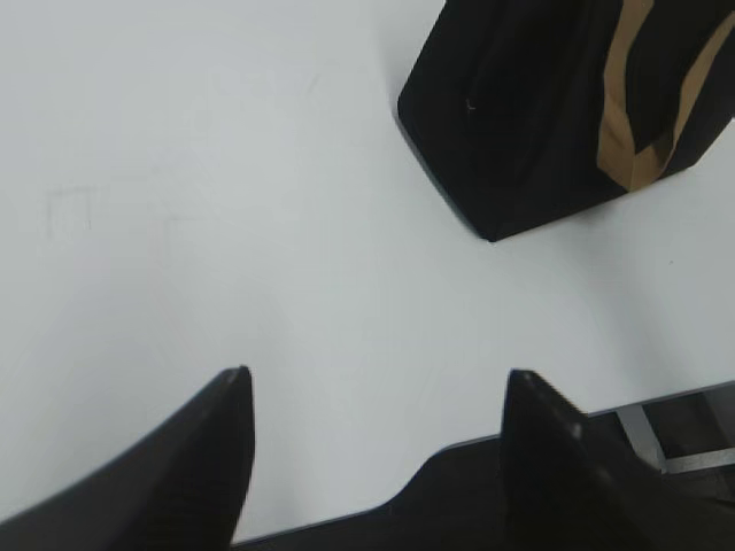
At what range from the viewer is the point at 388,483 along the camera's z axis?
34.1 cm

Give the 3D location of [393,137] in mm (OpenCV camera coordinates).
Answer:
(20, -109, 502)

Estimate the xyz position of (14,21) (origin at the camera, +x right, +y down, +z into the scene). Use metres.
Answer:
(-0.328, -0.219, 0.522)

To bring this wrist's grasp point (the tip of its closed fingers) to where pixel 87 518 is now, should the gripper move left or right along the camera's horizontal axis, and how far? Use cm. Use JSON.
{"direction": "left", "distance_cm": 3.5}

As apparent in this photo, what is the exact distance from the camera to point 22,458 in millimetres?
324

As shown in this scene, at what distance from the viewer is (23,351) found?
0.357 m

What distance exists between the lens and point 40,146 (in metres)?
0.447

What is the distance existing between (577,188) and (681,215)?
5.69 inches

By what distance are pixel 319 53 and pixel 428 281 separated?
0.891 ft

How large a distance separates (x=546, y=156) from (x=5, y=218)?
1.240 feet

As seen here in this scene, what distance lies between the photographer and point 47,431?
33.4 centimetres

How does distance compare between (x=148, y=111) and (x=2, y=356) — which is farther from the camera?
(x=148, y=111)

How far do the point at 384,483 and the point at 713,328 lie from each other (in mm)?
273

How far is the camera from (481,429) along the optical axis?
0.364 m

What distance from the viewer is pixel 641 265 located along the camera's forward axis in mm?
450

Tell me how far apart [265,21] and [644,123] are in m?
0.382

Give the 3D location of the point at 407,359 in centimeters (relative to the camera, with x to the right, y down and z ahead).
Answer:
(2.4, 6.9, 38.5)

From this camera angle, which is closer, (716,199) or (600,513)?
(600,513)

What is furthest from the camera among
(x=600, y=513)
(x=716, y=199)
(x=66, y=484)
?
(x=716, y=199)

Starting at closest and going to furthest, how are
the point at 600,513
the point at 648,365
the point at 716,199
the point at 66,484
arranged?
the point at 600,513, the point at 66,484, the point at 648,365, the point at 716,199

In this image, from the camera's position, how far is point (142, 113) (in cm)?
48.0

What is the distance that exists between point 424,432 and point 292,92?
32.5 centimetres

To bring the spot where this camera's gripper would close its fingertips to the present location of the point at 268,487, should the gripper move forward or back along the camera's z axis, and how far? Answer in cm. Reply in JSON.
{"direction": "forward", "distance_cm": 21.3}

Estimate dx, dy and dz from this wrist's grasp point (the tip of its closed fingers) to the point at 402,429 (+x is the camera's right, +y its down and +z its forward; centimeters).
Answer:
(1.8, 7.6, 23.9)

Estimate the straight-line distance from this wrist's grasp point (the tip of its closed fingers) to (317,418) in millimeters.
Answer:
249

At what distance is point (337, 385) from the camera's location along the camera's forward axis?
370mm

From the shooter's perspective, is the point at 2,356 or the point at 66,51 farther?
the point at 66,51
